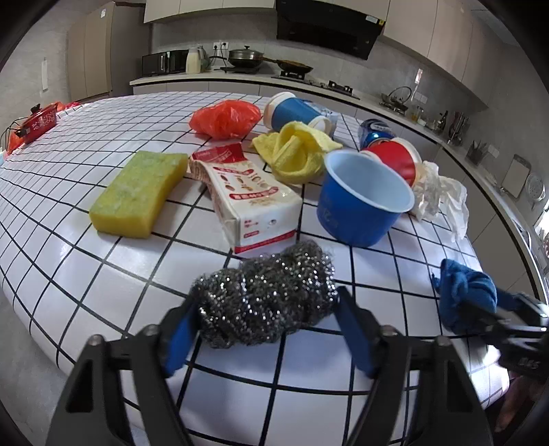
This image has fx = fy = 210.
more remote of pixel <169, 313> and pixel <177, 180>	pixel <177, 180>
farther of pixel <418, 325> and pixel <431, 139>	pixel <431, 139>
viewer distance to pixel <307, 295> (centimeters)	9
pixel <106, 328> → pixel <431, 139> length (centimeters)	205
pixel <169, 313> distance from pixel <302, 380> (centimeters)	8
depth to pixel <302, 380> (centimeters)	9
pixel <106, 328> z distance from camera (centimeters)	9
